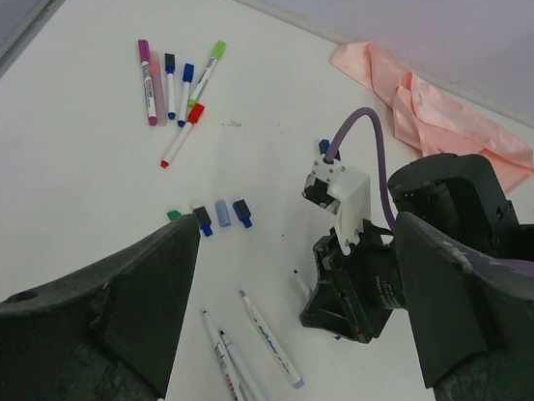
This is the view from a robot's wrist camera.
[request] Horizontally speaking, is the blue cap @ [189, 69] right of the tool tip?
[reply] no
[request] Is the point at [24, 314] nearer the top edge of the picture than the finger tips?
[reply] no
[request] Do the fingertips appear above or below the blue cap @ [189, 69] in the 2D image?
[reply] below
